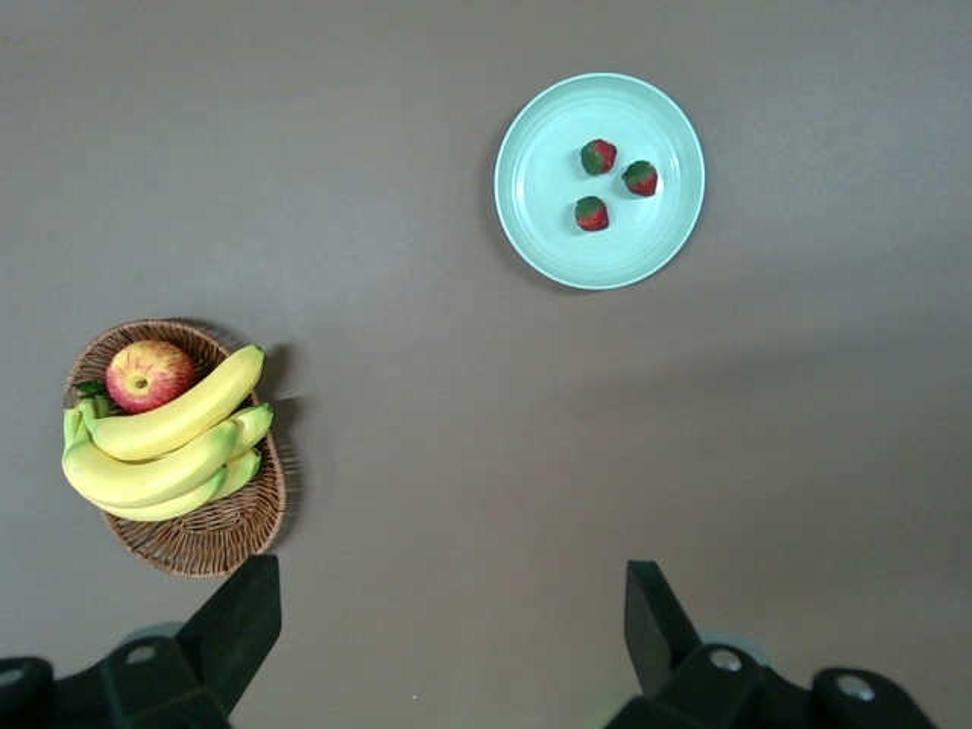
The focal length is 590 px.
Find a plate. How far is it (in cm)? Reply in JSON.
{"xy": [541, 181], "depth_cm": 57.5}
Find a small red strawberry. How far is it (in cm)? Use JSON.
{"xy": [640, 178], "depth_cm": 54.6}
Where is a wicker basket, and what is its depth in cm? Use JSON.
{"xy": [207, 542], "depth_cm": 63.8}
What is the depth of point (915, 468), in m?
0.615
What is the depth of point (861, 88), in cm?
55.9
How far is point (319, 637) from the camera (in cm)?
66.5
